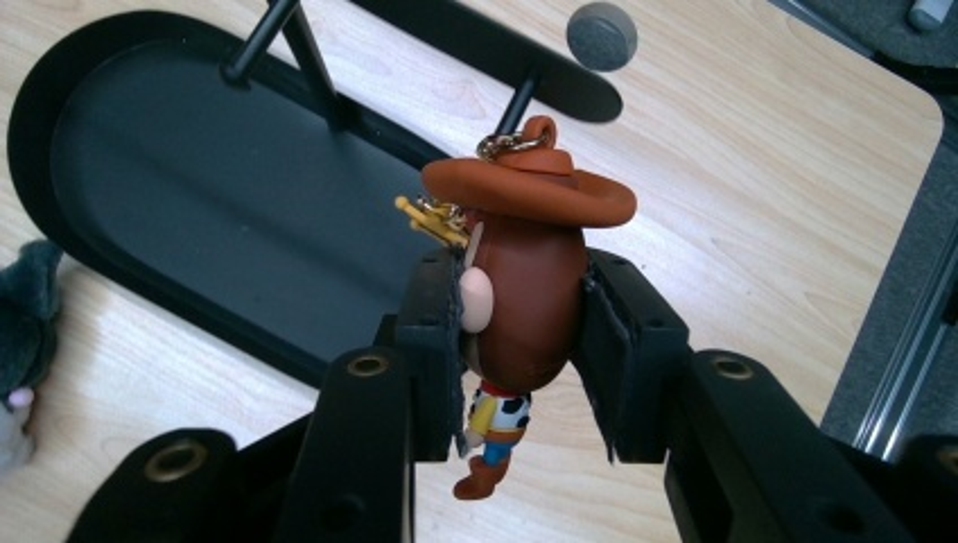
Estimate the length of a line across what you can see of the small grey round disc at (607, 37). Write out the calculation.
Actual size: about 5.0 cm
Opposite edges: (565, 37), (638, 37)
Size in the image = 638 - 565 = 73 px
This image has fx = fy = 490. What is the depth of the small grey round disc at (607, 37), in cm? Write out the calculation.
Depth = focal length * actual size / size in the image = 490 * 5.0 / 73 = 33.6 cm
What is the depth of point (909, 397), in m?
1.13
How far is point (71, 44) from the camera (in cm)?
27.4
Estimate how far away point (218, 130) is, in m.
0.30
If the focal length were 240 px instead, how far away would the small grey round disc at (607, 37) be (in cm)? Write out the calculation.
Depth = focal length * actual size / size in the image = 240 * 5.0 / 73 = 16.4 cm
